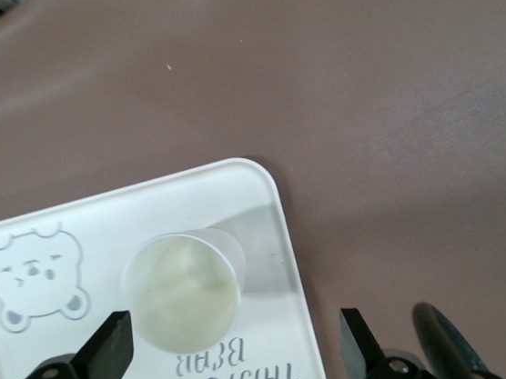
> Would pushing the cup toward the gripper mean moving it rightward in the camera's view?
yes
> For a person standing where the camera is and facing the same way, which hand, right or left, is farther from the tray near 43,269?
right
